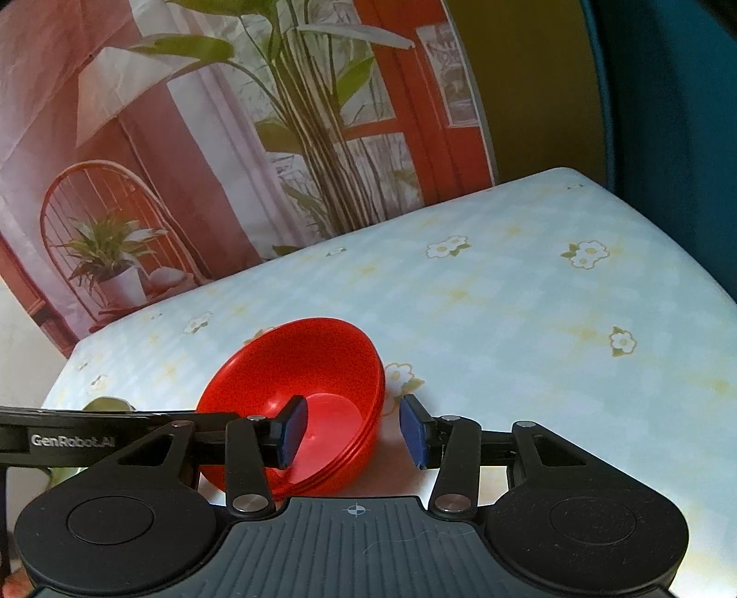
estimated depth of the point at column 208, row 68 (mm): 349
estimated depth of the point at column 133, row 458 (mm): 63
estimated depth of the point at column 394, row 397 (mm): 222
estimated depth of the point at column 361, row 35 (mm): 320
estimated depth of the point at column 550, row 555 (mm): 36
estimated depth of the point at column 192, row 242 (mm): 552
